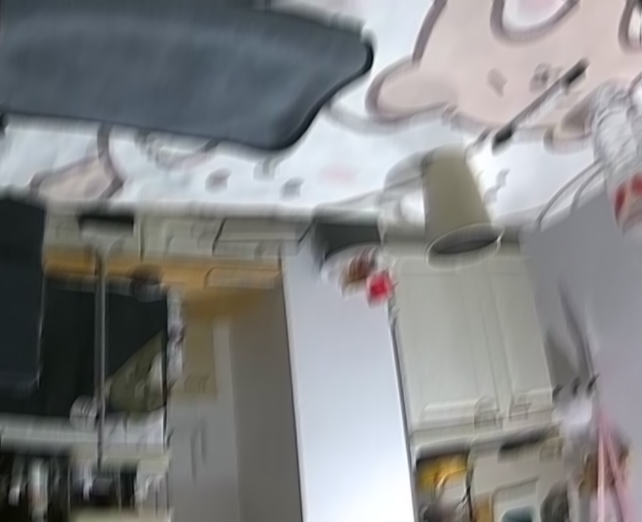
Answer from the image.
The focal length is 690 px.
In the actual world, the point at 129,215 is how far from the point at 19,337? Around 1.09 m.
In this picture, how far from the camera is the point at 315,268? Its depth is about 2.55 m.
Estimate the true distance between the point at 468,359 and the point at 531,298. Roughly 0.49 m in a straight line.
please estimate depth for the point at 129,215 The camera is 2.22 m from the point at 129,215.
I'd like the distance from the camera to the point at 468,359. About 2.73 m.
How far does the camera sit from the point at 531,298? I'd say 3.01 m.
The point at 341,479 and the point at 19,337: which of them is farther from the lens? It would be the point at 341,479.
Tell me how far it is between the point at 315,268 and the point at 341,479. Around 0.77 m, point to point.
